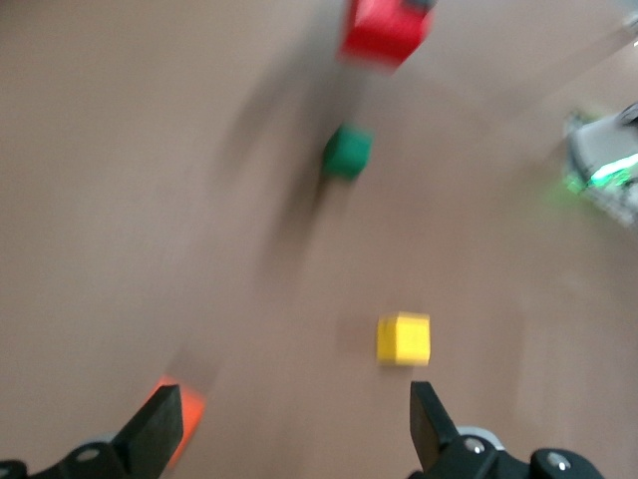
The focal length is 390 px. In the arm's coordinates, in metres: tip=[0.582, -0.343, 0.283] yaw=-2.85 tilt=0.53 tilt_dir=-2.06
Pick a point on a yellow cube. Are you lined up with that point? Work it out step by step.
Yellow cube: at (402, 331)
Where the gripper would land: (212, 370)
Error right in the picture ≈ 0.218 m
Error up in the picture ≈ 0.040 m
Picture right, in the arm's axes = (cos(yaw), sin(yaw)) = (cos(-2.85), sin(-2.85)) = (-0.958, -0.287)
Picture up, in the arm's axes = (-sin(yaw), cos(yaw)) = (0.287, -0.958)
Move = error right × picture right + error up × picture up = 0.218 × (-0.958, -0.287) + 0.040 × (0.287, -0.958) = (-0.197, -0.101) m
New position = tip + move = (0.582, -0.343) + (-0.197, -0.101) = (0.385, -0.444) m
Distance to move = √((-0.197)² + (-0.101)²) = 0.221 m
Lined up (within 0.02 m)? 0.221 ≥ 0.02, so no
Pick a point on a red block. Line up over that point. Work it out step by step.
Red block: at (386, 30)
Where the gripper would land: (212, 370)
Error right in the picture ≈ 0.126 m
Error up in the picture ≈ 0.327 m
Picture right, in the arm's axes = (cos(yaw), sin(yaw)) = (cos(-2.85), sin(-2.85)) = (-0.958, -0.287)
Picture up, in the arm's axes = (-sin(yaw), cos(yaw)) = (0.287, -0.958)
Move = error right × picture right + error up × picture up = 0.126 × (-0.958, -0.287) + 0.327 × (0.287, -0.958) = (-0.027, -0.349) m
New position = tip + move = (0.582, -0.343) + (-0.027, -0.349) = (0.555, -0.692) m
Distance to move = √((-0.027)² + (-0.349)²) = 0.350 m
Lined up already (within 0.02 m)? 0.350 ≥ 0.02, so no
